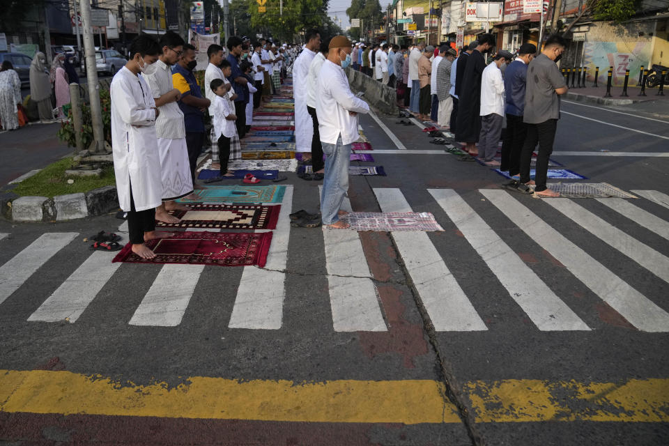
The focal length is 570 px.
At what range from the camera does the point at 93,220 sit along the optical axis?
6.41 meters

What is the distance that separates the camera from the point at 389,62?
2036 cm

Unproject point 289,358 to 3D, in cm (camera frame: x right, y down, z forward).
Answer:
(-28, 85, 359)

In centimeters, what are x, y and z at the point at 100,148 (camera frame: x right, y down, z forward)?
(-345, -109, 845)

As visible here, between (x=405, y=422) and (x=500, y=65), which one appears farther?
(x=500, y=65)

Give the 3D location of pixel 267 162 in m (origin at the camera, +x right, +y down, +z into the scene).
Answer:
(-1.13, -1.03, 9.72)

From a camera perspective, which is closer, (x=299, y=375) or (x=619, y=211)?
(x=299, y=375)

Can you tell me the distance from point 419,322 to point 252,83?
11.8m

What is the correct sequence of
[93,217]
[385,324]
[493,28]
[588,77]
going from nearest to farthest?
[385,324], [93,217], [588,77], [493,28]

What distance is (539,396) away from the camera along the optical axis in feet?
10.5

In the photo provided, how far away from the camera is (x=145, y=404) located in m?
3.11

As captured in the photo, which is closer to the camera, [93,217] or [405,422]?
[405,422]

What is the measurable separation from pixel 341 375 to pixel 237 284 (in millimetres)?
1586

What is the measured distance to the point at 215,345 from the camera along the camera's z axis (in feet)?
12.2

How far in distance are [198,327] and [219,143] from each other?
4835 millimetres

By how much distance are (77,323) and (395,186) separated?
16.2 feet

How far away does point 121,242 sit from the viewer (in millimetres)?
5703

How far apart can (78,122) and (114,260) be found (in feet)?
14.0

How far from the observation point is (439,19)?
52.6 m

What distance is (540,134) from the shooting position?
7.31 metres

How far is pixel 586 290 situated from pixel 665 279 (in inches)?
32.6

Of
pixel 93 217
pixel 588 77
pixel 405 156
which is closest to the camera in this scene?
pixel 93 217

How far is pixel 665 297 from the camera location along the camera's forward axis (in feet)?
14.8
